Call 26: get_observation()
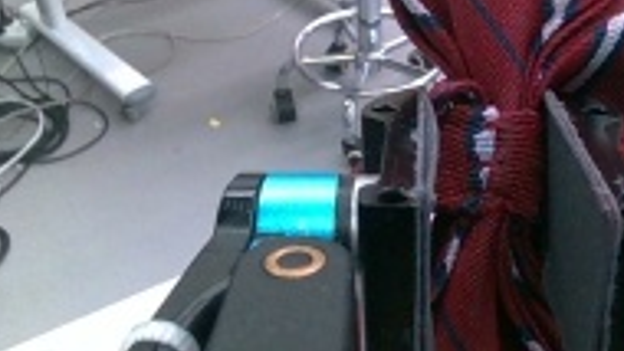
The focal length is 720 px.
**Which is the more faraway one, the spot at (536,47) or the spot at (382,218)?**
the spot at (536,47)

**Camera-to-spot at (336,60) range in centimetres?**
150 cm

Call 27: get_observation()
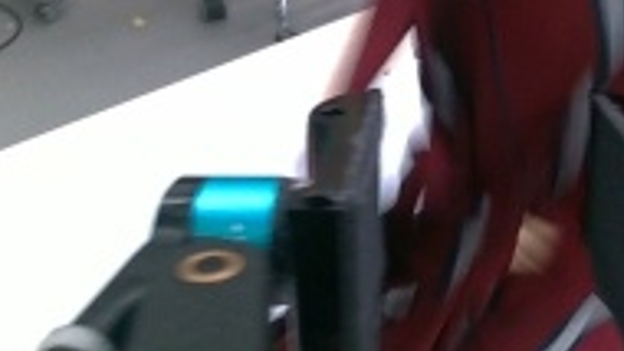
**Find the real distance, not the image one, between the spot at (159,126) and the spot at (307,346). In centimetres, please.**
26 cm

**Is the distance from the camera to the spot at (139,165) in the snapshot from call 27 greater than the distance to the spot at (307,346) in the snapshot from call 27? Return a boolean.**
true

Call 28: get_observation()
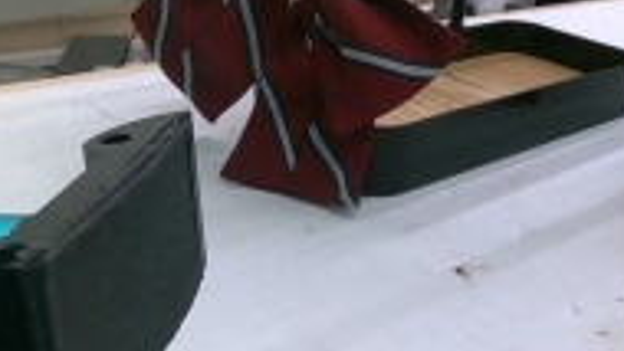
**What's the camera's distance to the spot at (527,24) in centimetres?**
42 cm

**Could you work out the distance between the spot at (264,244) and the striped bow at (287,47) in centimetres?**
8 cm

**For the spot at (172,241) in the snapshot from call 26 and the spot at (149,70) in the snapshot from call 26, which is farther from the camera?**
the spot at (149,70) in the snapshot from call 26

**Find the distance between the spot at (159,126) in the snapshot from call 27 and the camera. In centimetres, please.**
34 cm

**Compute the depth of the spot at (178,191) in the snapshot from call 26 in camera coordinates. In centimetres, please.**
141 cm

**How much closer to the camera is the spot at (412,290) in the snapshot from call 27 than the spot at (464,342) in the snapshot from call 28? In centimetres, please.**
8 cm

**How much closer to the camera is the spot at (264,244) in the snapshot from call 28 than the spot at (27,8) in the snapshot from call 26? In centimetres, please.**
159 cm

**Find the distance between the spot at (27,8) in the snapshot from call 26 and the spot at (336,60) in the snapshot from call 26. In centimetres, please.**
84 cm

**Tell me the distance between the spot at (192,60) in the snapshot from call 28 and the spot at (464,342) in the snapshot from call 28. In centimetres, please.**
18 cm

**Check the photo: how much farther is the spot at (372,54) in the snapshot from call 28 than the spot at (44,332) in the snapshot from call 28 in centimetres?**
18 cm

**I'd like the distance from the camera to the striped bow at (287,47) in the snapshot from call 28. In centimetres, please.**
28 cm

